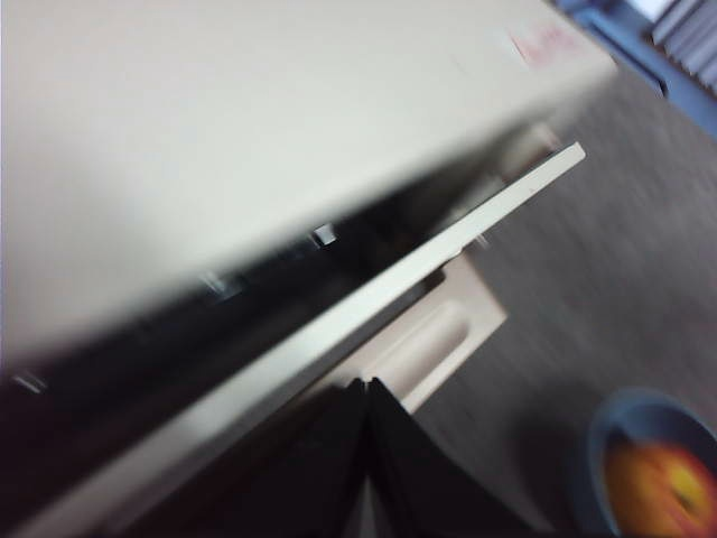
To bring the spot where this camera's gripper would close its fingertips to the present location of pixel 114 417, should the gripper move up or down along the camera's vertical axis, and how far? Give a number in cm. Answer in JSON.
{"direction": "down", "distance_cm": 2.9}

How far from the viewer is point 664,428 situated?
34.3cm

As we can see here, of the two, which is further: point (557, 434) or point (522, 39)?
point (557, 434)

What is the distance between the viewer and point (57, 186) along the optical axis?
100 millimetres

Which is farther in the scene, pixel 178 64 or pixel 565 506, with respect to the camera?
pixel 565 506

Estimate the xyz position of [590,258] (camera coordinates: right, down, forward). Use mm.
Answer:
(204, -10, 465)

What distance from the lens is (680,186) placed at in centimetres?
58.3

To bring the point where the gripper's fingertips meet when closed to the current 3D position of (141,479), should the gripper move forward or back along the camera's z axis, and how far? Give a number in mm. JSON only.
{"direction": "back", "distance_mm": 20}

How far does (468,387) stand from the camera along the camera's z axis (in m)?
0.352

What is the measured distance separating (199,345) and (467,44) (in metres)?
0.163

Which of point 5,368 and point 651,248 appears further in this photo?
point 651,248

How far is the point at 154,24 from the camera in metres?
0.132

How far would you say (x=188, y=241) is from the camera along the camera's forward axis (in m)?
0.105

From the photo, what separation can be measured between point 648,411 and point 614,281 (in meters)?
0.146

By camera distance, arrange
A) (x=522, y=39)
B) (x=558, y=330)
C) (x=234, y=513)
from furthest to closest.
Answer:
1. (x=558, y=330)
2. (x=522, y=39)
3. (x=234, y=513)

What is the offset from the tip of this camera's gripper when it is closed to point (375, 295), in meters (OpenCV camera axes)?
(0.001, -0.023, 0.012)

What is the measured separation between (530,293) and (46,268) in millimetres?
378

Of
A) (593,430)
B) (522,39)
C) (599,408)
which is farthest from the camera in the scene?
(599,408)

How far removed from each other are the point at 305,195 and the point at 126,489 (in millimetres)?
73

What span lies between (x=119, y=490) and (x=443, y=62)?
0.149m

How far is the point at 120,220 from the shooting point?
0.100 meters

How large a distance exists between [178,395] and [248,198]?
0.134 metres

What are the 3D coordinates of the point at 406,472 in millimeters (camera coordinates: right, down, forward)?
(6, 31, 78)

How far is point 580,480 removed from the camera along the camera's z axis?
12.92 inches

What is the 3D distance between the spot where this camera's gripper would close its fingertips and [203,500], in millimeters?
51

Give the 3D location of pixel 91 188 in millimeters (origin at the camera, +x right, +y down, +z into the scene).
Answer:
(-55, -16, 101)

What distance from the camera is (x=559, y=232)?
0.470 m
